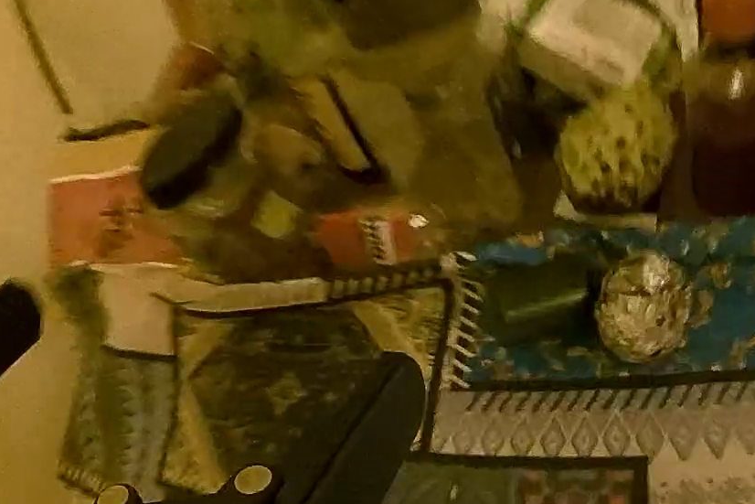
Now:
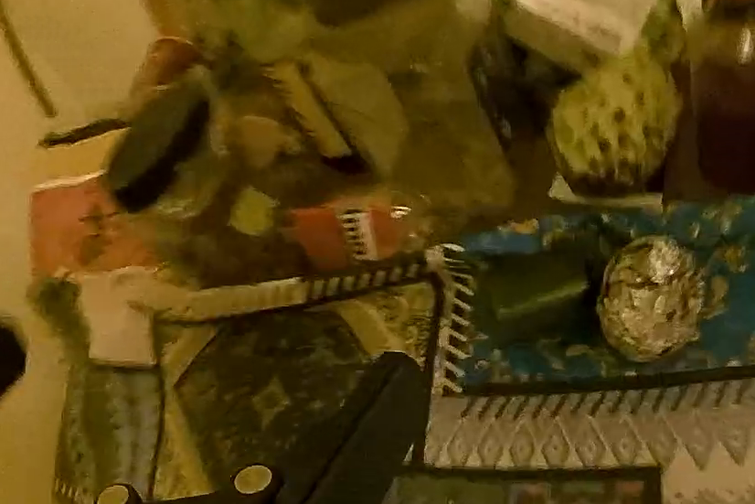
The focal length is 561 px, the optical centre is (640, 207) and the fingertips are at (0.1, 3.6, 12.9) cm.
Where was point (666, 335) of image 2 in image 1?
[656, 339]
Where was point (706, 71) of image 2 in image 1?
[700, 105]
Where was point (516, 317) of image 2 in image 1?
[522, 320]
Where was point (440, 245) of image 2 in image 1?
[453, 253]
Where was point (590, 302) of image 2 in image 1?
[588, 307]
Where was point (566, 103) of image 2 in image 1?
[573, 130]
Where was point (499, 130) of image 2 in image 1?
[510, 150]
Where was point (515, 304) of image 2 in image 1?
[521, 307]
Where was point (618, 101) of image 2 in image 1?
[620, 130]
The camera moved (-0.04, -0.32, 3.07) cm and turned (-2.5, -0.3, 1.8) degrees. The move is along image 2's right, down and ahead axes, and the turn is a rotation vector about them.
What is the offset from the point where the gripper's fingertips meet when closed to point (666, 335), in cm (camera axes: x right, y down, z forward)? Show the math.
Same point in image 1: (656, 339)
Lens distortion: small
Corrected for the turn = (656, 339) rotated by (2.5, 0.3, -1.8) degrees = (662, 313)
Shift in y = 313 - 335 = -22 px
Pixels from centre = 313 - 207 = 106 px
Depth = (focal length · move down - pixels from centre · move ahead) / shift = (561 · (-0.32) - 106 · 3.07) / (-22) = (-179.52 - 325.42) / (-22) = -504.94 / (-22) = 23.0 cm
Right of the camera = (x - centre x) · depth / focal length = (666 - 640) · 23.0 / 561 = 1.1 cm
Down from the camera = (y - centre y) · depth / focal length = (335 - 207) · 23.0 / 561 = 5.2 cm
Offset = (right, down, depth) - fingertips = (1.1, 5.2, 23.0) - (0.1, 3.6, 12.9) = (1.0, 1.6, 10.1) cm
Between the fingers? no
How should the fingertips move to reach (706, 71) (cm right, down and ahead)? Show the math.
Same point in image 1: (700, 105)
Lens distortion: small
Corrected for the turn = (700, 105) rotated by (2.5, 0.3, -1.8) degrees = (700, 78)
Shift in y = 78 - 71 = 7 px, too small to triangulate
Depth ≈ 27.2 cm
Right of the camera ≈ 3.3 cm
Down from the camera ≈ -6.8 cm
Offset = (right, down, depth) - fingertips = (3.3, -6.8, 27.2) - (0.1, 3.6, 12.9) = (3.2, -10.4, 14.3) cm
Between the fingers? no
